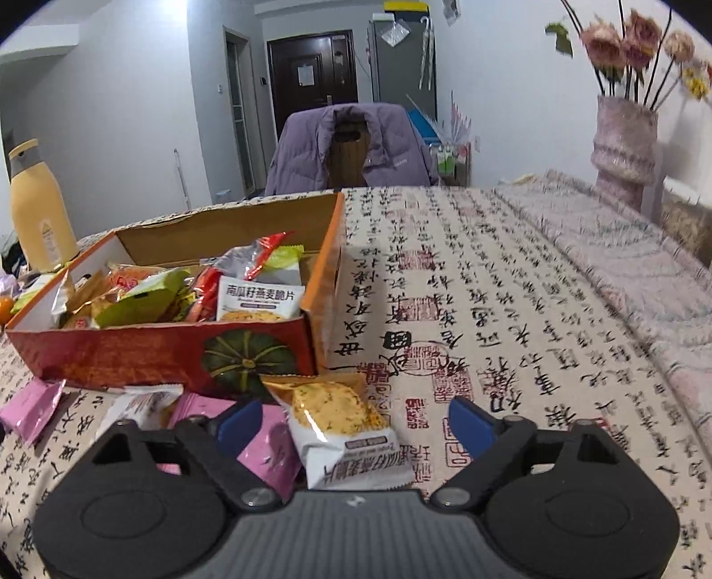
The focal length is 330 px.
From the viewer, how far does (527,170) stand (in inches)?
40.64

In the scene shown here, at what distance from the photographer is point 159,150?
86.66 inches

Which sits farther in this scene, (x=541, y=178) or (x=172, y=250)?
(x=541, y=178)

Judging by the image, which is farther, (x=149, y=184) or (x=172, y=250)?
(x=149, y=184)

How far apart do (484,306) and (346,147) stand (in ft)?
3.244

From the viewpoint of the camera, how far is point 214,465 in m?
0.063

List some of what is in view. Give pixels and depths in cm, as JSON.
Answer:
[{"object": "purple jacket", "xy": [395, 146], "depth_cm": 101.5}, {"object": "pink packet", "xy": [267, 441], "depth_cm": 15.8}]

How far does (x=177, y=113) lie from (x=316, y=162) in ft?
6.661

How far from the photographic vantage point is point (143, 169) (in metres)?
2.281

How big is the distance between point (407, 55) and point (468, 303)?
9.670 feet

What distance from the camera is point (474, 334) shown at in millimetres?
244

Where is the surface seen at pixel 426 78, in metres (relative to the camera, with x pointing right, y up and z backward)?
(0.605, 2.111, -2.255)

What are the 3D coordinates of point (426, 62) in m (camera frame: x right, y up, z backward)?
(0.592, 2.228, -2.158)

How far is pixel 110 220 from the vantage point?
8.304 feet

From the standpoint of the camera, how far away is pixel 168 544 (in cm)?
3.8

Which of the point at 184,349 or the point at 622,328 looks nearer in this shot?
the point at 184,349

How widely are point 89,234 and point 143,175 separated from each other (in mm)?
1042

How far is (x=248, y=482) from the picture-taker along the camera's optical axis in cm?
5.9
